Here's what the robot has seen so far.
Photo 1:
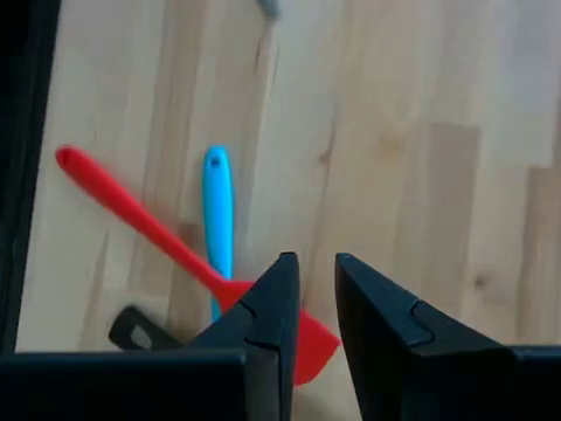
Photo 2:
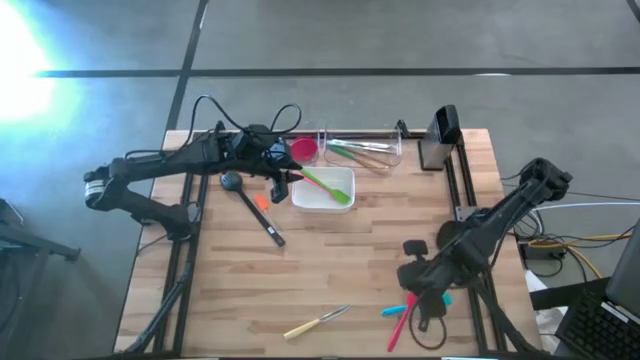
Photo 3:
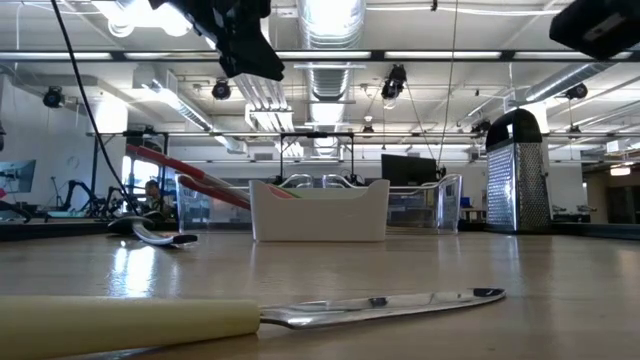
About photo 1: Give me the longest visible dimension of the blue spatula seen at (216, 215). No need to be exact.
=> About 0.07 meters.
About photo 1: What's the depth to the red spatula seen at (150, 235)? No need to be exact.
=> About 0.23 meters.
